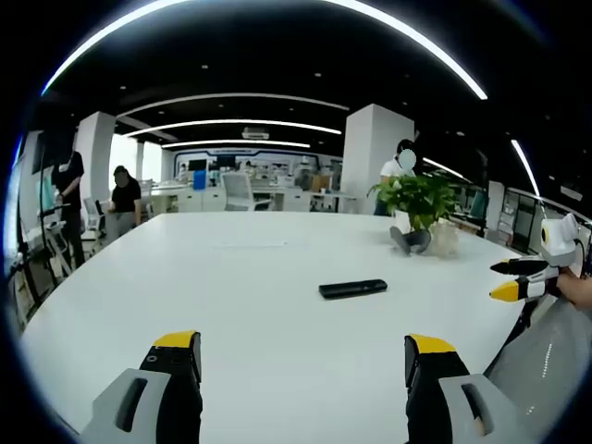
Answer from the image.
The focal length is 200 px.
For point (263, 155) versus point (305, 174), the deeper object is point (263, 155).
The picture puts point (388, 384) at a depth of 0.17 m.
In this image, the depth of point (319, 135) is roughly 4.92 m.
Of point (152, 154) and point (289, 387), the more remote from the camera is point (152, 154).
